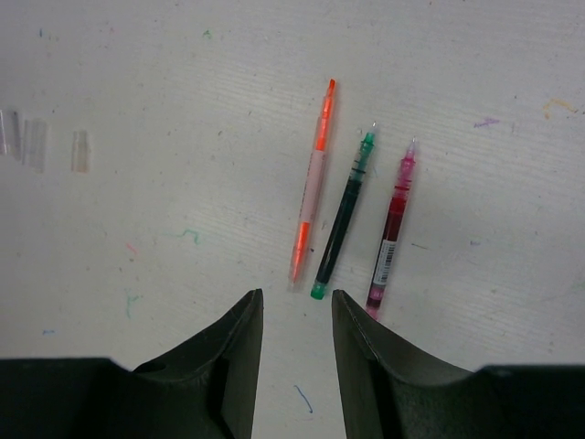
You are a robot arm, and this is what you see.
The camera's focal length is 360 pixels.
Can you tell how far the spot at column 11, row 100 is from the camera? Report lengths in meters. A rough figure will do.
About 0.32m

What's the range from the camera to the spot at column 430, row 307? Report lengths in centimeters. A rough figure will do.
About 23cm

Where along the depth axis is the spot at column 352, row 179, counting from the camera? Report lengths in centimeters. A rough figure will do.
About 23cm

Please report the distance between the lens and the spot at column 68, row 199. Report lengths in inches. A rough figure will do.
About 12in

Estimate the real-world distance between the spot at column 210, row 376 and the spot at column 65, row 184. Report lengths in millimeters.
About 319mm

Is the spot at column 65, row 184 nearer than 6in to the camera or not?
No

